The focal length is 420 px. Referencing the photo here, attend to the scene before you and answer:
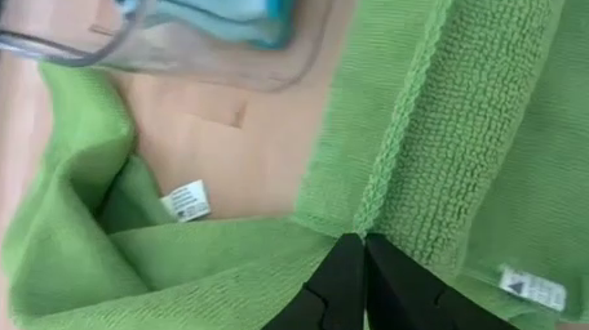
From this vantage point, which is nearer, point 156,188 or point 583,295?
point 583,295

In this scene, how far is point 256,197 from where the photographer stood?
8.80 inches

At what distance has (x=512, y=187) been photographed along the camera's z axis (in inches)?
6.09

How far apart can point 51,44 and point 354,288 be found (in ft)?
1.071

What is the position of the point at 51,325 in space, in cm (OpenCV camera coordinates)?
(-10.7, 7.1, 18.8)

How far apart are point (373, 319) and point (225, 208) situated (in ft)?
0.513

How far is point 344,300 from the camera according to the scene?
0.221 feet

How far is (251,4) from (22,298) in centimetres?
17.4

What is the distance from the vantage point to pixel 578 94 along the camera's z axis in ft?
0.486

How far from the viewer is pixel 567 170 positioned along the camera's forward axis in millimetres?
149

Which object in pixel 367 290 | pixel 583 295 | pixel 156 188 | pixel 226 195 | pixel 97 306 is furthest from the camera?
pixel 156 188

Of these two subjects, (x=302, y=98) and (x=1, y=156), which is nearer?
(x=302, y=98)

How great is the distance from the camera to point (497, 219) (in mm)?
155

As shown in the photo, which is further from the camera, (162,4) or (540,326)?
(162,4)

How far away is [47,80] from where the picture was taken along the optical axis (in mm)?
287

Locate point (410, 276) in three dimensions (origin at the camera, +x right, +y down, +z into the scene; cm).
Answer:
(2.2, 2.1, 7.7)

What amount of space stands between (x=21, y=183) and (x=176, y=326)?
0.244m

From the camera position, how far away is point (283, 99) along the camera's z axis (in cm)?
21.7

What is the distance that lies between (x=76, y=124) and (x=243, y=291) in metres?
0.186

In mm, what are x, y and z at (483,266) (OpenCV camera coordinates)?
(73, 39, 153)

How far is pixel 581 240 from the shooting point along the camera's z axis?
14.6 cm

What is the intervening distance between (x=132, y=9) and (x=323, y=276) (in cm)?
18.9

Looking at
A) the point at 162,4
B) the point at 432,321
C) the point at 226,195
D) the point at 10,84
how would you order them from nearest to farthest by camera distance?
the point at 432,321 < the point at 162,4 < the point at 226,195 < the point at 10,84
